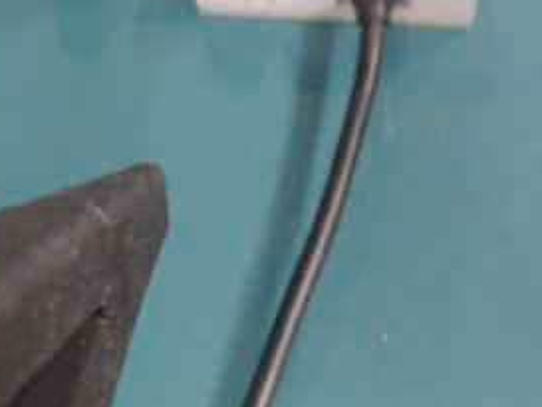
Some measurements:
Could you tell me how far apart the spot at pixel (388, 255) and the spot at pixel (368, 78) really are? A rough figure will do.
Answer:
Approx. 38 mm
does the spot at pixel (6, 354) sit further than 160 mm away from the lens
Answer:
No
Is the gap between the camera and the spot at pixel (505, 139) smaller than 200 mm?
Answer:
No
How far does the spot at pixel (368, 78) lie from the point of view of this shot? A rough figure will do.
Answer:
Approx. 269 mm
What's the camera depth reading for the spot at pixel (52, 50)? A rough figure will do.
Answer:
Approx. 285 mm
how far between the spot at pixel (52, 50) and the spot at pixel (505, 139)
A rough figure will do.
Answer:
Approx. 103 mm
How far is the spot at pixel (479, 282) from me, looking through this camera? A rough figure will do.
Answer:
Approx. 269 mm
